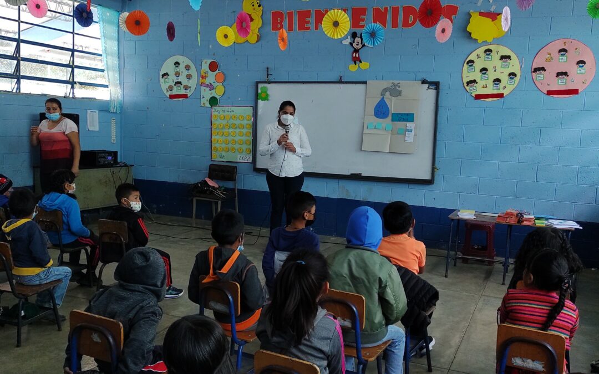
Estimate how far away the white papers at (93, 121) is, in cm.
695.3
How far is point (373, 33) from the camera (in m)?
5.77
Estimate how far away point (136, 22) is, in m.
5.17
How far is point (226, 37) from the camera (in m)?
6.39
